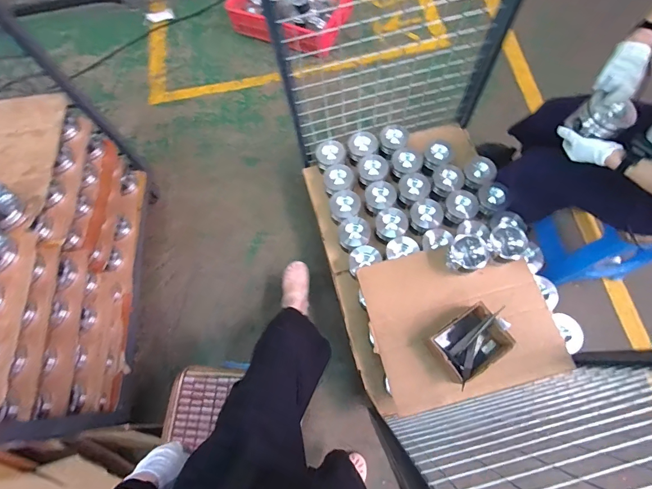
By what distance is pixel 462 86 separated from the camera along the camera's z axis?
1.245 metres

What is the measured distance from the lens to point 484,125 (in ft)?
5.811

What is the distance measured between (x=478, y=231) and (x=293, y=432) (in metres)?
0.854

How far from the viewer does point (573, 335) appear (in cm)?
104.3

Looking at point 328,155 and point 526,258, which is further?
point 328,155

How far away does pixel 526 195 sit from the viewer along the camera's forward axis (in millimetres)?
1143

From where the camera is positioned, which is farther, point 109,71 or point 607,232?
point 109,71

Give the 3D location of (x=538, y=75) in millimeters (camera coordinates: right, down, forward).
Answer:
(1221, -969, 1992)

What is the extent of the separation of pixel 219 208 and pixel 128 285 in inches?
20.63

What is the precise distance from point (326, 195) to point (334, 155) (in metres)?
0.157

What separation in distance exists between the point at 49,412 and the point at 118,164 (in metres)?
0.871

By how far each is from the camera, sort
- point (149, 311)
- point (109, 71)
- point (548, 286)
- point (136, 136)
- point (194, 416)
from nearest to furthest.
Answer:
point (194, 416)
point (548, 286)
point (149, 311)
point (136, 136)
point (109, 71)

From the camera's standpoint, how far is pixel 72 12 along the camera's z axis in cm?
204.1

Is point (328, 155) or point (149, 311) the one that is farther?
point (149, 311)

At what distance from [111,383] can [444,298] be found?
44.89 inches

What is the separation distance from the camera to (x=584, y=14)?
5.664ft

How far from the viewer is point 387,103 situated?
123.9 cm

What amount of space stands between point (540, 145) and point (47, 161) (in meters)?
1.500

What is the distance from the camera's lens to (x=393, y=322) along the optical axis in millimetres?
1110

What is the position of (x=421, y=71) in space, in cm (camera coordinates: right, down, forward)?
(31.1, -56.0, 112.5)

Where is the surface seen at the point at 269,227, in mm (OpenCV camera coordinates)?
(-256, -75, 1576)

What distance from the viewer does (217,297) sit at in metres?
1.507

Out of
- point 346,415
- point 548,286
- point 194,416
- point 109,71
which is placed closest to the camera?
point 194,416
